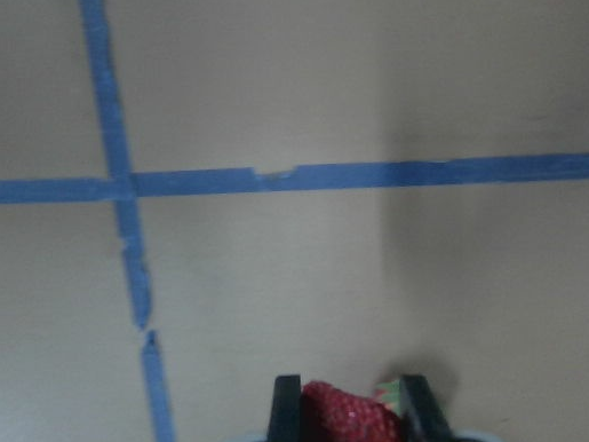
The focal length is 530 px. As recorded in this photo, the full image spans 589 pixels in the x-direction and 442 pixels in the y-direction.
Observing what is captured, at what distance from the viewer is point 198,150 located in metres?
0.21

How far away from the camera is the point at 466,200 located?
0.20 metres

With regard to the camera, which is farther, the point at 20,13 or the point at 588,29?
the point at 20,13

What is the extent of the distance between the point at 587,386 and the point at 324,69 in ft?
0.55

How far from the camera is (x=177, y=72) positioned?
0.20 metres

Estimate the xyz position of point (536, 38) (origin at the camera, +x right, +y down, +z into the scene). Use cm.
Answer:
(8.5, -6.4, 18.3)

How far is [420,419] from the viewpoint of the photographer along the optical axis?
0.13 m

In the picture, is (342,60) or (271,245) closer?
(342,60)

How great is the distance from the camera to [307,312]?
0.22m

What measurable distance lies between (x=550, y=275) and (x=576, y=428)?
0.07 meters

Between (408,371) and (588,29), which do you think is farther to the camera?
(408,371)

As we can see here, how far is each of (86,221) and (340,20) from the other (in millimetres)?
129

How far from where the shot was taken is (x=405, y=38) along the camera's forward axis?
188mm

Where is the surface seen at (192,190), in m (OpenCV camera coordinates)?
(-0.040, -0.012, 0.212)

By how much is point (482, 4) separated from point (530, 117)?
0.143ft

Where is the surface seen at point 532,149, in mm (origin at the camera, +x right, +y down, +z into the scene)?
(88, -26, 193)

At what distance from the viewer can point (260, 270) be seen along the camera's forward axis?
0.22 m

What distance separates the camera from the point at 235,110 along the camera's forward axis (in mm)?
202

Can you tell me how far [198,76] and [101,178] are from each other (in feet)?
0.19

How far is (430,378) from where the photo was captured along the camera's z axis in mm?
223

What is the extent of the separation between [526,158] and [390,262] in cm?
6.4
